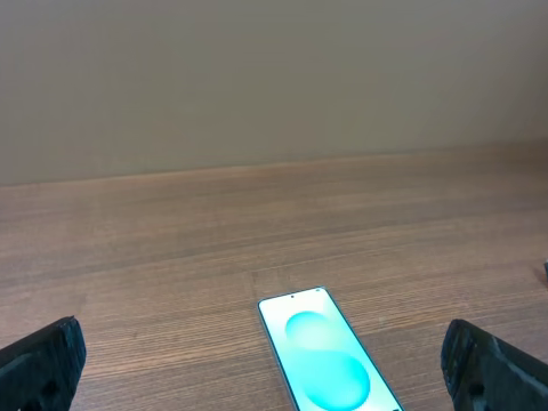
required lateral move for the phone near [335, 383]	Right.
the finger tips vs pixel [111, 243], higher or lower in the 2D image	Lower.
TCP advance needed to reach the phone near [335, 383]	0.114 m.
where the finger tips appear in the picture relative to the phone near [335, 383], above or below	Above.
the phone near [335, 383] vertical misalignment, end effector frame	Down 0.162 m.
